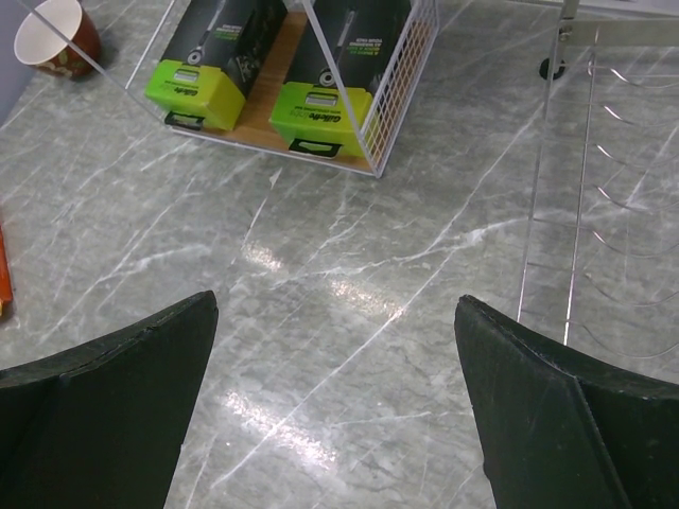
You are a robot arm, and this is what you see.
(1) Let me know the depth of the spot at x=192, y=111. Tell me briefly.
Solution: 47.6 centimeters or so.
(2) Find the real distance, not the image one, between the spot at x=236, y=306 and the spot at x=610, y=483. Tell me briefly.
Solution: 41.9 centimeters or so.
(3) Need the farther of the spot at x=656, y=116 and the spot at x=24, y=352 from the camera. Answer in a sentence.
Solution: It's the spot at x=24, y=352.
